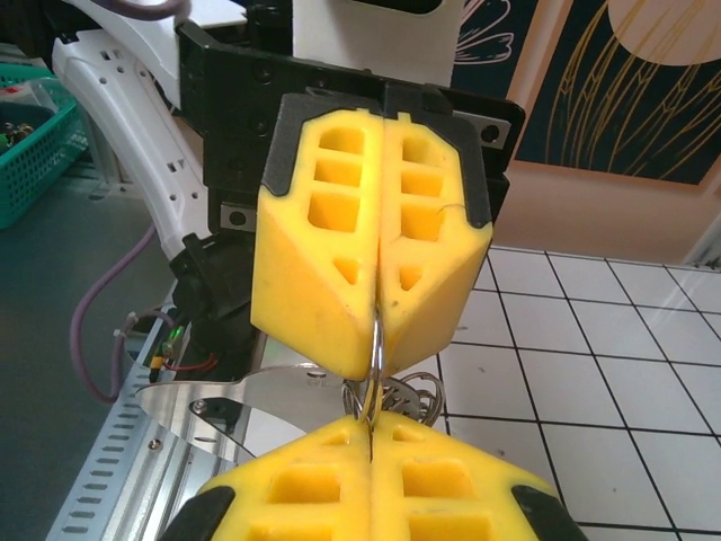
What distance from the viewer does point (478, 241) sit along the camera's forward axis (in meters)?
0.093

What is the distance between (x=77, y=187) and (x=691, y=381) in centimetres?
88.7

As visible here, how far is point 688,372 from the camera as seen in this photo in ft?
1.795

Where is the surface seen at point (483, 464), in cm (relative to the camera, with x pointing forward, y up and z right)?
(6.9, -2.9, 1.9)

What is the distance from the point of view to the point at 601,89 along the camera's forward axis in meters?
0.617

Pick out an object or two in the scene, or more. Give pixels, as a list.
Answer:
- thin silvery metal keyring [376, 338]
- pale blade [259, 395]

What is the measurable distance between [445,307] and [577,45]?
637 millimetres

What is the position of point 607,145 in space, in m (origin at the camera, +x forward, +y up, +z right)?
(0.669, 0.196, 0.375)

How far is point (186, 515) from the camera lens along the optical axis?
2.27 inches

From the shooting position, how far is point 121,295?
1.736 feet

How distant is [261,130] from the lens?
0.135 metres

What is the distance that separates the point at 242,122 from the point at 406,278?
7.8 cm

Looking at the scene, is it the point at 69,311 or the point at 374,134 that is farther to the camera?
the point at 69,311

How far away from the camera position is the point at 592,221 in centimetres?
74.9

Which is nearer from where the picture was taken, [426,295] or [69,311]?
[426,295]

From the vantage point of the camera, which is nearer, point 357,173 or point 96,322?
point 357,173

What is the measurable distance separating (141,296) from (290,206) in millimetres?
509

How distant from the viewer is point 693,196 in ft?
2.366
